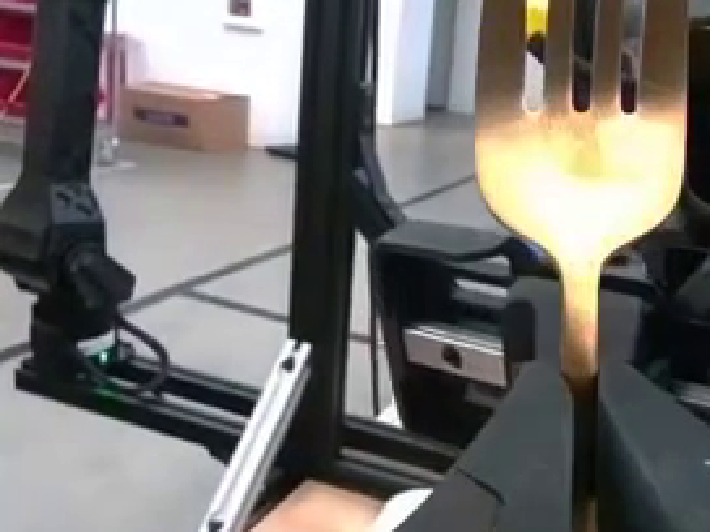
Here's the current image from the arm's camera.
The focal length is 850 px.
From the camera, the spot at pixel 249,465 is more distant than the all-gold metal fork at 583,168 by 1.6 feet.
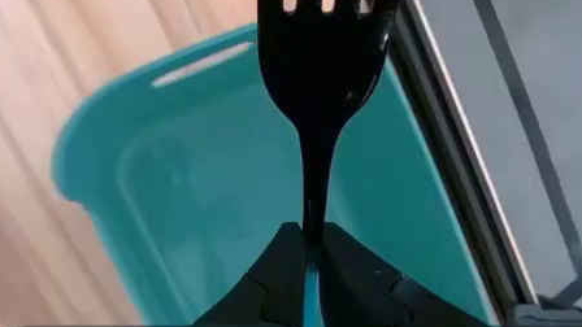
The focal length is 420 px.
From the camera, the spot at pixel 113,95 is more distant than the spot at pixel 387,314 by 0.3 feet.
